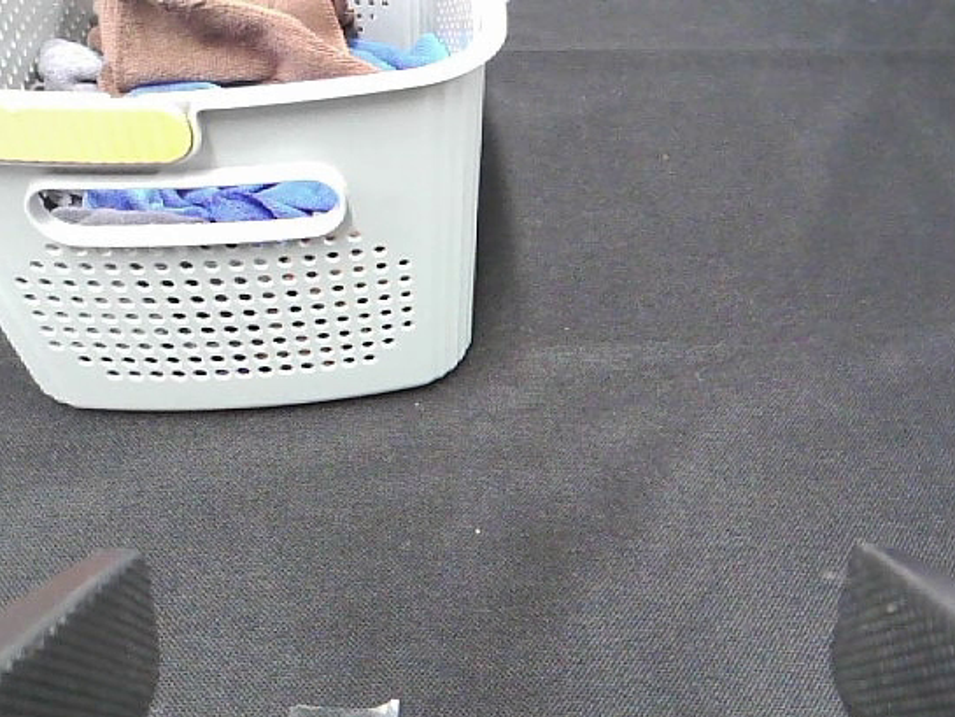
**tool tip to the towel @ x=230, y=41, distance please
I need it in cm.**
41.7 cm

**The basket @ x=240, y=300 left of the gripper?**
Yes

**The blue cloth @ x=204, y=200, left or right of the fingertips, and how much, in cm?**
Left by 13.8 cm

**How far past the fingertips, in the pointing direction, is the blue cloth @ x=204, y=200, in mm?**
326 mm

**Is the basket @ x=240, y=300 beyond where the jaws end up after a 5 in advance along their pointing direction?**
Yes

